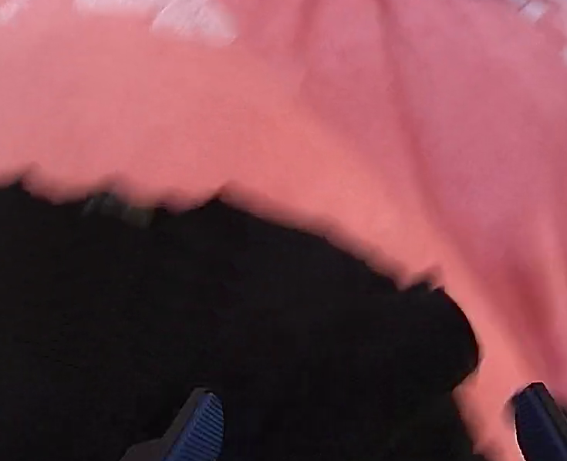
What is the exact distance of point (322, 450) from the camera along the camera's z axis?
0.685 ft

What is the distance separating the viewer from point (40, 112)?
326mm

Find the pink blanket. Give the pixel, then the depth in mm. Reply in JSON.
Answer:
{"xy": [293, 101], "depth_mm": 483}

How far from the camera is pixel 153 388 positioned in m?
0.203

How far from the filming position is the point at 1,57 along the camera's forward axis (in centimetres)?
36.9

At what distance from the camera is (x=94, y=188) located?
28.0 centimetres

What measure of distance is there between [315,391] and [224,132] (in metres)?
0.233

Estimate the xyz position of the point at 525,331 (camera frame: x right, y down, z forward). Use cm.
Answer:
(22.0, 9.1, 39.1)

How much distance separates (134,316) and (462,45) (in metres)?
0.518

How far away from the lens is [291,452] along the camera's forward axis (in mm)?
203

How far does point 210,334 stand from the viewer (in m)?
0.233

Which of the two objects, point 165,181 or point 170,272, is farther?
point 165,181

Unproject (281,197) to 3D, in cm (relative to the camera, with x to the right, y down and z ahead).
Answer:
(-0.2, -2.4, 35.2)

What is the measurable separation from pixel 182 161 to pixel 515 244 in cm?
32.2

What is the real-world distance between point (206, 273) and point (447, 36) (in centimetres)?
48.4

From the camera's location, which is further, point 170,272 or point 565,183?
point 565,183

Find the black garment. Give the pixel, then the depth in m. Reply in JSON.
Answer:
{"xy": [100, 371], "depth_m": 0.199}

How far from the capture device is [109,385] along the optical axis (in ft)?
0.645

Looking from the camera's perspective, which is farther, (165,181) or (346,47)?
(346,47)
